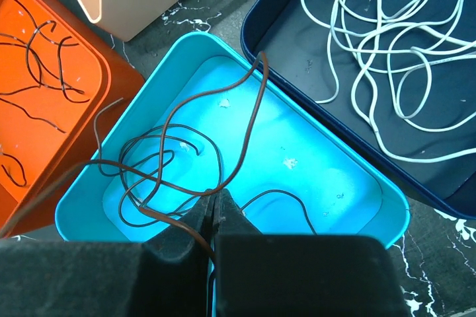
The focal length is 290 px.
The way the cyan tray at pixel x=326, y=172 must go, vertically in the frame, to land at the navy tray at pixel x=279, y=39 is up.
In the image, the sideways direction toward the cyan tray at pixel x=326, y=172 for the gripper is right.
Horizontal side of the navy tray at pixel x=279, y=39 where the fingertips appear: left
